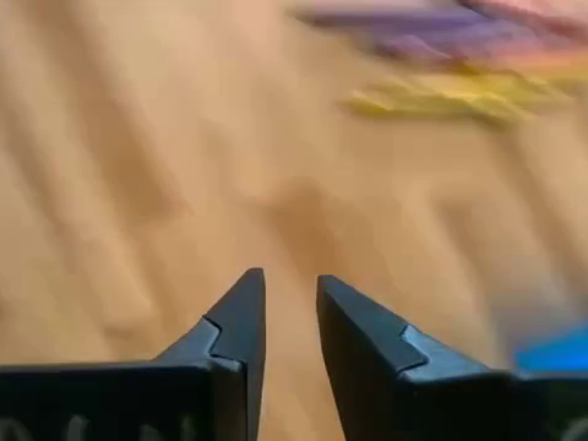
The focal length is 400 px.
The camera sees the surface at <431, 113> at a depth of 9.0 in.
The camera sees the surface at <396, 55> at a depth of 9.0 in.
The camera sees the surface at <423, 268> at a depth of 9.3 in.
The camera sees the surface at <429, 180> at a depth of 9.2 in.
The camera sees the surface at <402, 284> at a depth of 9.3 in.
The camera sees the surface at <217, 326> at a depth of 2.8 in.
